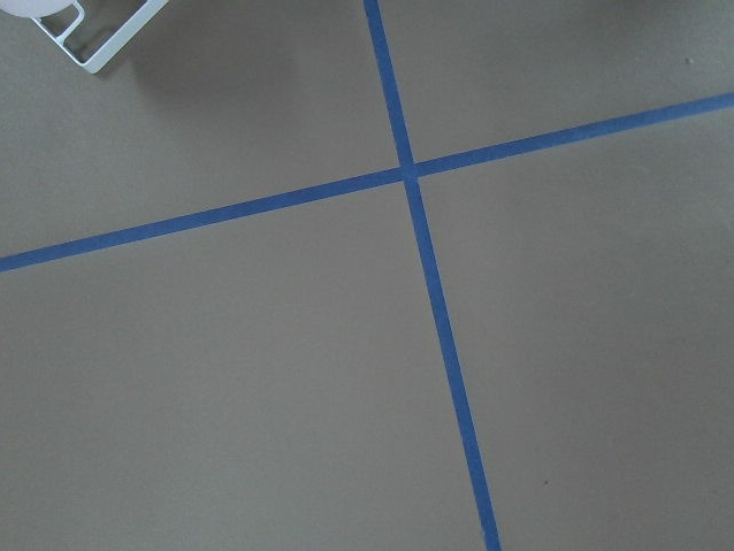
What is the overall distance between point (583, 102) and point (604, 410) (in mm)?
213

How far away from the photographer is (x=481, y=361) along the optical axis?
37.1 cm

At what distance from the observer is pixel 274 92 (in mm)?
382

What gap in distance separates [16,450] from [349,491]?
240 mm

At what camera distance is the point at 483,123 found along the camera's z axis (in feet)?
1.23

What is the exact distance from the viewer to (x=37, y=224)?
1.263 feet

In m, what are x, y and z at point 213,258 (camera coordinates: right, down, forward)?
(-0.109, -0.012, 0.380)

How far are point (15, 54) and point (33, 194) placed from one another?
10.5 cm

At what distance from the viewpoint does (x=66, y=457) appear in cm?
37.9

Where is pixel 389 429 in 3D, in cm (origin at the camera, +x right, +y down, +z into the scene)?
(1.6, 10.7, 37.1)

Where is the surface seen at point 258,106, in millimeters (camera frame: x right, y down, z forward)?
(-77, -120, 382)

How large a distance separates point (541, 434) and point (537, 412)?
1.5cm

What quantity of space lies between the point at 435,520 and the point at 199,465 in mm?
169

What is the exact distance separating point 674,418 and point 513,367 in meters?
0.11

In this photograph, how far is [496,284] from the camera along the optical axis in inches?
14.63

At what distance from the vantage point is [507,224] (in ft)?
1.22

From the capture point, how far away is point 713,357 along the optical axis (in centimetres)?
36.4

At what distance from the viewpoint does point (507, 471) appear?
1.206 feet
